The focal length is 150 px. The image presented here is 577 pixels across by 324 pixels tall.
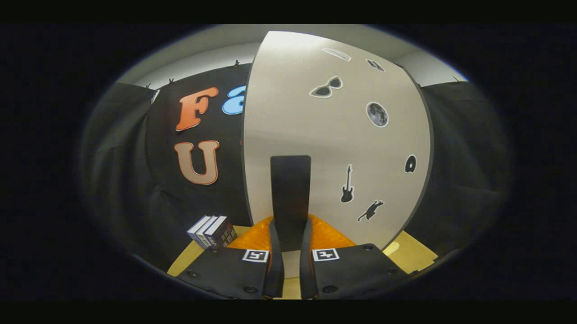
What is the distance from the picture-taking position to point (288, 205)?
0.121 meters

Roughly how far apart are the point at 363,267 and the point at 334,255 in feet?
0.067

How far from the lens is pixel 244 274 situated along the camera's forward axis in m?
0.052

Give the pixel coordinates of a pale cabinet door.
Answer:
[315, 135]

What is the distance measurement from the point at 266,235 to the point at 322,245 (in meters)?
0.045

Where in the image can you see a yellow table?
[414, 254]

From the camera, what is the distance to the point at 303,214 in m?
0.124

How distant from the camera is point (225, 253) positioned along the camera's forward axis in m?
0.068

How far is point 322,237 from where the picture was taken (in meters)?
0.097

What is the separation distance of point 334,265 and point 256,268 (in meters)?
0.041

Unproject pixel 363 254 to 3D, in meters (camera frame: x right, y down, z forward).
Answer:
(0.042, 0.058, 0.064)

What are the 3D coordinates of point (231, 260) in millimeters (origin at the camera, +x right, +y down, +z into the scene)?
(-34, 60, 62)

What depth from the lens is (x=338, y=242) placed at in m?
0.088

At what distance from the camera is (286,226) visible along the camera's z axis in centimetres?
12.4

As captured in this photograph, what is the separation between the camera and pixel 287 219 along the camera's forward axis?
123 mm

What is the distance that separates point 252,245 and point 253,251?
0.056 feet
